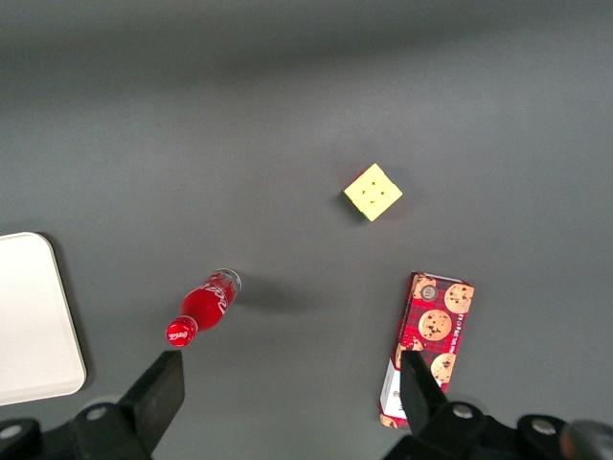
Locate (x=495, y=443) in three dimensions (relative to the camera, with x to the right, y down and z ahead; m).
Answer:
(0.045, 0.052, 0.090)

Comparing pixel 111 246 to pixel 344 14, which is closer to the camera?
pixel 344 14

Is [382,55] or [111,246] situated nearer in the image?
[382,55]

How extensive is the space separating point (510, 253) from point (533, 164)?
137mm

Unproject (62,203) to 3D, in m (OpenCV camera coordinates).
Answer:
(-0.379, -0.041, 0.559)

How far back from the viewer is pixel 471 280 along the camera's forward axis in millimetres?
565

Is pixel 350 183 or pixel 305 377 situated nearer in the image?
pixel 350 183

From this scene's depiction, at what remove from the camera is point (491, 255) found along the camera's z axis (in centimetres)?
56.0

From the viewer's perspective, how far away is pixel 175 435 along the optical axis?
0.61 m

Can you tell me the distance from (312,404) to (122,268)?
372mm

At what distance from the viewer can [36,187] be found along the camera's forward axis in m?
0.56

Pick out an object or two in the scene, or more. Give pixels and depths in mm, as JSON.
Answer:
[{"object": "coke bottle", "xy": [203, 308], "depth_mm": 442}, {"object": "tray", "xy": [29, 317], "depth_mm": 581}]

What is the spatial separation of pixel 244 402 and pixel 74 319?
0.30 metres

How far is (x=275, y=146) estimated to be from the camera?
0.54 meters

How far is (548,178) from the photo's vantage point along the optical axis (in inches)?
21.43

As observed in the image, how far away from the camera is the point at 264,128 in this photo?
21.29 inches

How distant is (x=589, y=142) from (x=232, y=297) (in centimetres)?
56.6

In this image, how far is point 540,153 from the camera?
0.54 metres
